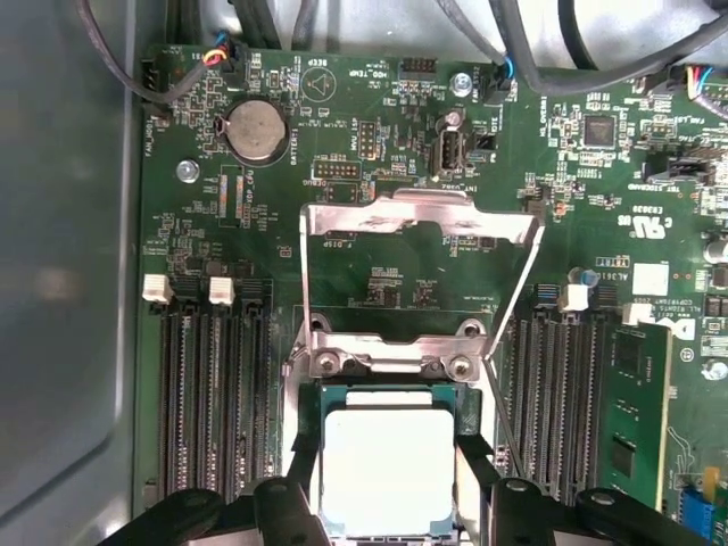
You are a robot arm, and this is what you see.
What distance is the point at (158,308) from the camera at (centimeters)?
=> approx. 15 centimeters
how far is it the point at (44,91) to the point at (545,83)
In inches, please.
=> approx. 6 inches
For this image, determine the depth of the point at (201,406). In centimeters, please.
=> approx. 16 centimeters
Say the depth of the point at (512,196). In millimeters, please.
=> approx. 164 millimeters
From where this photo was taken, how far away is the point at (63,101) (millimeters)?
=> approx. 117 millimeters
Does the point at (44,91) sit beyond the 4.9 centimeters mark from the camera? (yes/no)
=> yes
